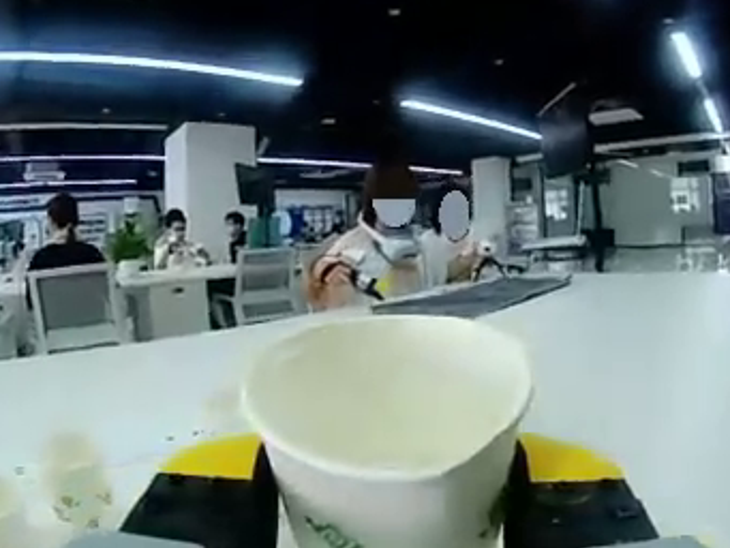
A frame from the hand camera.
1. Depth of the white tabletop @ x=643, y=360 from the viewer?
0.61m
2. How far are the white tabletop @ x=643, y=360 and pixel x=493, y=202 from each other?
5.18m
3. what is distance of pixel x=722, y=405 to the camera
0.40m
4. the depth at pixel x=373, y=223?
1.66m
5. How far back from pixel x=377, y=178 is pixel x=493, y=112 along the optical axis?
3.73m
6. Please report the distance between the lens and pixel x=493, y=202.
5.54m
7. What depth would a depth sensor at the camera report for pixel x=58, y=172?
5.42m
